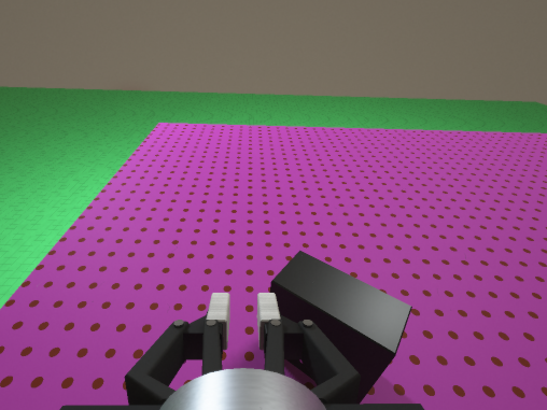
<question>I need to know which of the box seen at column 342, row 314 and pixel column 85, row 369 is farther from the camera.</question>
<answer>pixel column 85, row 369</answer>
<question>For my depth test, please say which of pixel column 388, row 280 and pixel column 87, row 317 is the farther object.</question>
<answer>pixel column 388, row 280</answer>
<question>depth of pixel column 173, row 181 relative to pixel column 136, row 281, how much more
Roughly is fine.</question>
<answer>16 centimetres</answer>
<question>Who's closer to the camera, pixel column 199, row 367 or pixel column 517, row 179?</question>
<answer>pixel column 199, row 367</answer>
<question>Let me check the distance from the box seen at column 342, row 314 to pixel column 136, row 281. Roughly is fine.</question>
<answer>20 centimetres</answer>
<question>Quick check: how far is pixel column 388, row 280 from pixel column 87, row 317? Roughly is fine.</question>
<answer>28 centimetres</answer>
